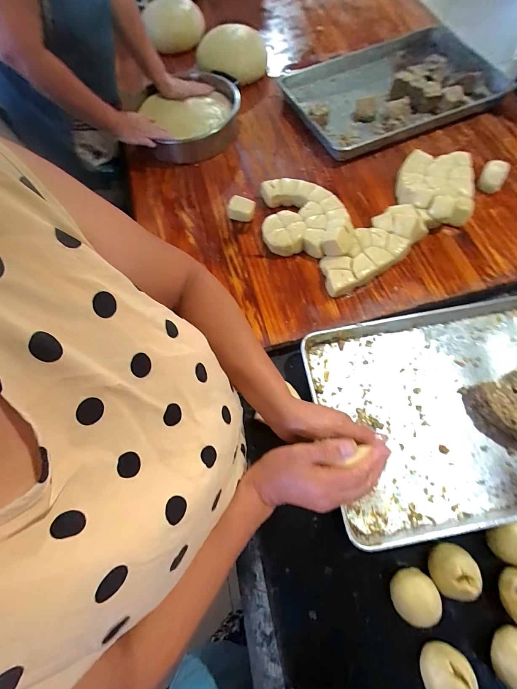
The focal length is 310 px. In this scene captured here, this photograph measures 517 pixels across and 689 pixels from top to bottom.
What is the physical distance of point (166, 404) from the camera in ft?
0.855

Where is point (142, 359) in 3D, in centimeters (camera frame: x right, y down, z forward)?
(-9.3, 1.3, 24.8)

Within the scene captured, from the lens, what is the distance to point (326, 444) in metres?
0.326

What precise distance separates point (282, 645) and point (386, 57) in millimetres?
1627

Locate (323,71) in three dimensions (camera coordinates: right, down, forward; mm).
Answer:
(216, -910, 1039)

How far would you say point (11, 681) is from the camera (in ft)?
0.485

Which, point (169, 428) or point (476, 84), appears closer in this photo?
point (169, 428)

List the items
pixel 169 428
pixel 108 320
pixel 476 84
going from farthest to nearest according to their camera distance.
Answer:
pixel 476 84, pixel 169 428, pixel 108 320

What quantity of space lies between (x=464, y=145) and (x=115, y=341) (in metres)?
1.120

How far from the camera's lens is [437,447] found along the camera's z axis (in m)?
0.605

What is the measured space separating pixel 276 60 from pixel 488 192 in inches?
40.37

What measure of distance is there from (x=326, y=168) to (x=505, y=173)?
17.47 inches

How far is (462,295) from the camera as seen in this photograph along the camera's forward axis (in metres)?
0.702

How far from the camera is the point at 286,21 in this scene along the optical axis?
115.2cm

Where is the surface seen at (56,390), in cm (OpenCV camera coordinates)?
(-13.0, 3.0, 19.9)

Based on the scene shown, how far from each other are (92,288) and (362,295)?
2.052 ft

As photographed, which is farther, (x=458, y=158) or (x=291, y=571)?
(x=458, y=158)

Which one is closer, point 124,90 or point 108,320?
point 108,320

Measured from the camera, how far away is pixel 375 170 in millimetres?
868

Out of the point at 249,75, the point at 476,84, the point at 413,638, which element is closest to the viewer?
the point at 413,638

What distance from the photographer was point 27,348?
0.605ft

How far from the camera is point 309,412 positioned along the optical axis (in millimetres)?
360

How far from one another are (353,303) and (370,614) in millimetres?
581
